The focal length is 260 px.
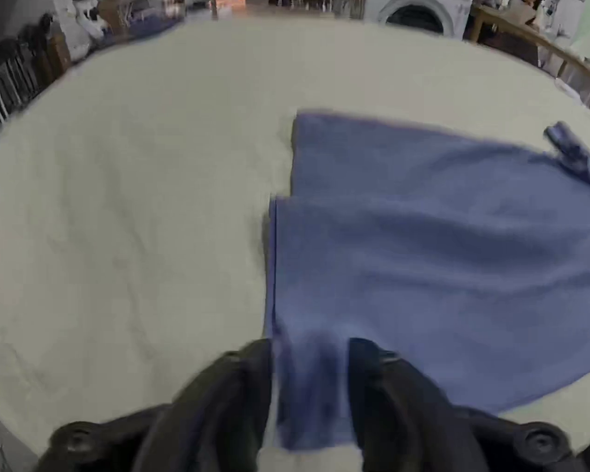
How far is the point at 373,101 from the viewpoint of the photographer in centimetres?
31.4

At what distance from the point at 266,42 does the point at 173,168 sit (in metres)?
0.426

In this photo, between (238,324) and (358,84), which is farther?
(358,84)

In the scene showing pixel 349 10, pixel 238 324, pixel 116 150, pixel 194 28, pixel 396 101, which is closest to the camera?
pixel 238 324

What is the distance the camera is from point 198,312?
167 mm

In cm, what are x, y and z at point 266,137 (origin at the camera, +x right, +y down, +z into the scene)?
(-3.0, -10.3, 26.3)

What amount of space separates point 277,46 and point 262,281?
0.507m

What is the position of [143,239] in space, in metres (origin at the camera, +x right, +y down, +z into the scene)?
(-0.125, 0.004, 0.196)

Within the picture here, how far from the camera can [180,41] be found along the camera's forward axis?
53.2cm

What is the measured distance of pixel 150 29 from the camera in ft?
1.937

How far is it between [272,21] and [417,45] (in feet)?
1.469

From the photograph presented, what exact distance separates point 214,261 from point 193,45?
1.920 feet

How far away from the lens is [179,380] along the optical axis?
14.6cm

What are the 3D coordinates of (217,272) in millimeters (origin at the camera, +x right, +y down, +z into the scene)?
(-55, 26, 182)

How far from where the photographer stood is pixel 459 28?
3.152ft

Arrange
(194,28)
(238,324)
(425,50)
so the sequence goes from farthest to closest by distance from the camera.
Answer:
(194,28) → (425,50) → (238,324)

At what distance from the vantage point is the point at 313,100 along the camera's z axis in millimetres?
308

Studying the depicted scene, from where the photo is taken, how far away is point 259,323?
16.4cm

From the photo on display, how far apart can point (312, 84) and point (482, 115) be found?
274 millimetres

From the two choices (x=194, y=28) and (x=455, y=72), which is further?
(x=194, y=28)

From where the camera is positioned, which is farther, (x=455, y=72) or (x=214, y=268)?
(x=455, y=72)

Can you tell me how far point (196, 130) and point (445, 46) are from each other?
2.658ft

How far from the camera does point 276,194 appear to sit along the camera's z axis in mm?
219
